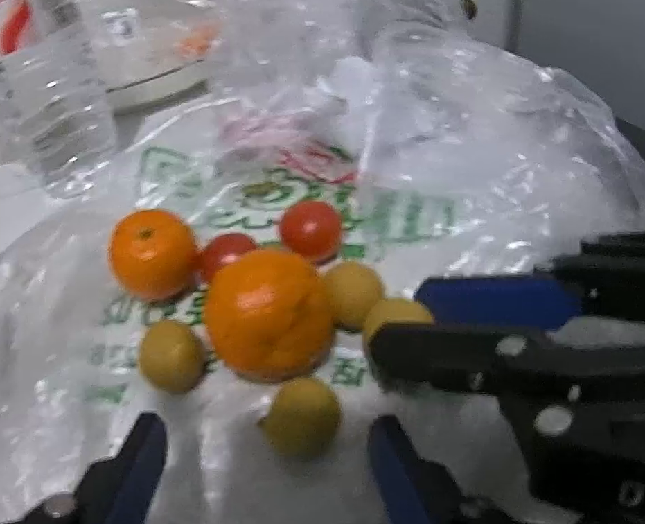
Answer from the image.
Question: How far off is pixel column 233, row 149 from whoever took this picture? Answer in cm. Leave out the unit.
Answer: 20.2

Question: What's the camera depth reading for pixel column 4, row 455? Answer in cm. Leave out the unit.
Answer: 10.0

Question: What's the depth of pixel column 165, row 292 in this frame? Answer in cm. Leave out the unit.
Answer: 16.8

Question: Estimate the distance between the camera and pixel column 149, row 113. Answer in cm. Leave out the unit.
Answer: 32.2

Question: Measure pixel column 364, row 491 to pixel column 4, row 455, straight line. Answer in cm. Leave out the unit.
Answer: 12.2

Question: does the camera sit more than 15 centimeters from pixel column 504, row 129
Write 1 for yes and 0 for no.
Answer: 1

